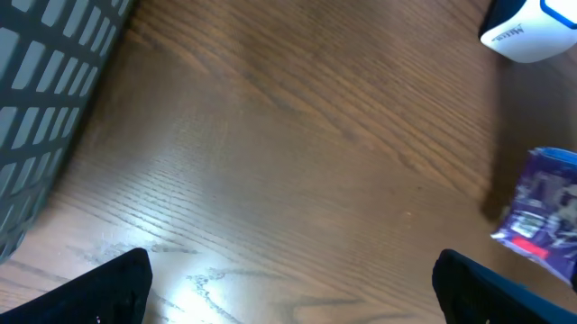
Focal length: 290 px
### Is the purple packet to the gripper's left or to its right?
right

